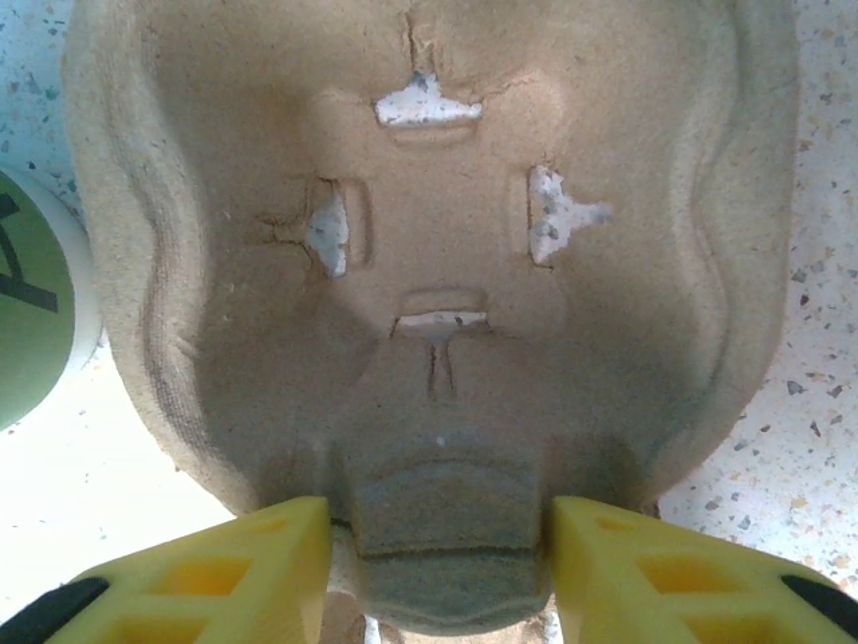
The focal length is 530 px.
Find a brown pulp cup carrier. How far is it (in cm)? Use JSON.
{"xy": [507, 342], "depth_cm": 11.7}
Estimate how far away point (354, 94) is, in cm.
10.8
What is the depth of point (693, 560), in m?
0.069
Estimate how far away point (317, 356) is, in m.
0.108
